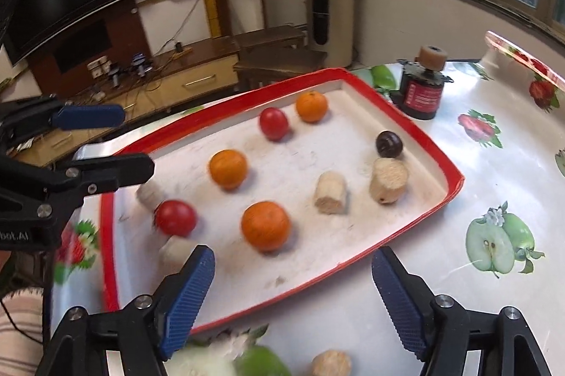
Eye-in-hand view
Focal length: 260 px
How long would a straight line from the dark fruit at pixel (389, 144) to the red-rimmed tray at pixel (323, 243) be (inches)? Round it.
Answer: 4 inches
Is the orange at pixel (264, 224)'s width bigger than 2 inches? (Y/N)
Answer: N
Tell me the distance from the viewpoint to the dark fruit at pixel (389, 144). Use inches. Round it.
Answer: 9 inches
